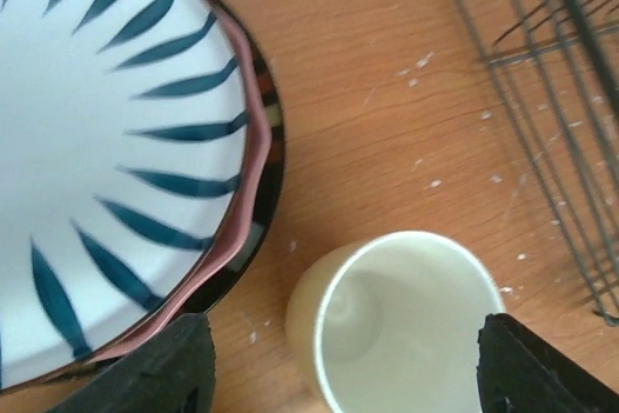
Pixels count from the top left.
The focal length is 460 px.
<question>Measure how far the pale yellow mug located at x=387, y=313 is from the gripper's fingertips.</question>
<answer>roughly 18.0 centimeters</answer>
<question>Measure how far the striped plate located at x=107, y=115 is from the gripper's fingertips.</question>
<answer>roughly 15.1 centimeters</answer>
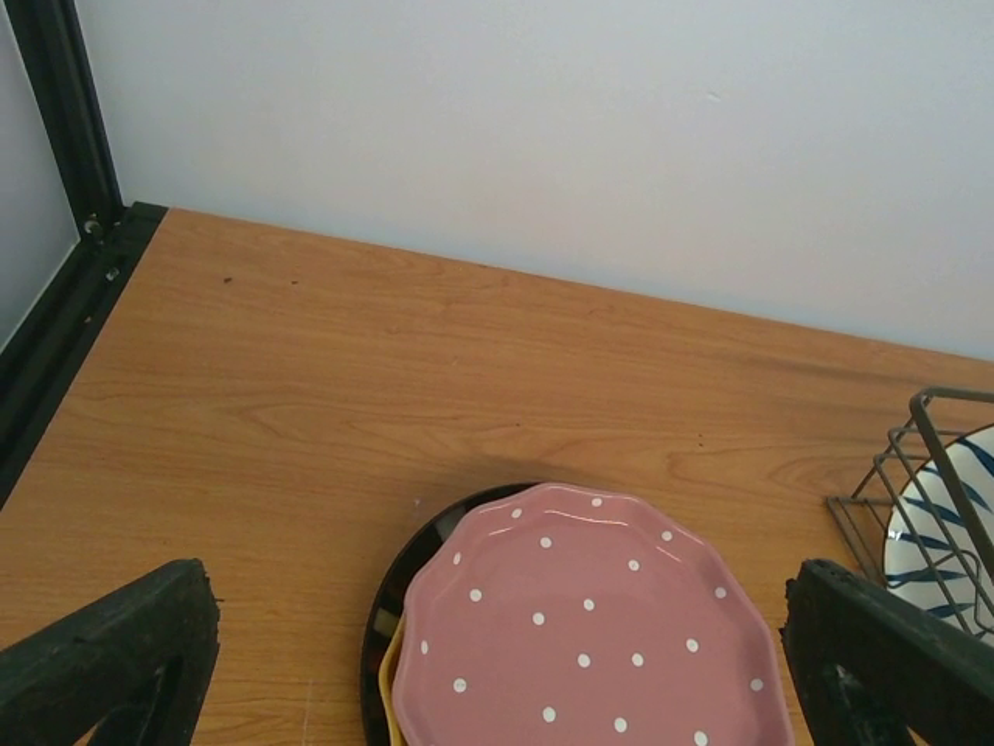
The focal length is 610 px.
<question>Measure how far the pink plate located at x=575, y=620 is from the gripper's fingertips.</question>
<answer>roughly 24.6 centimeters</answer>
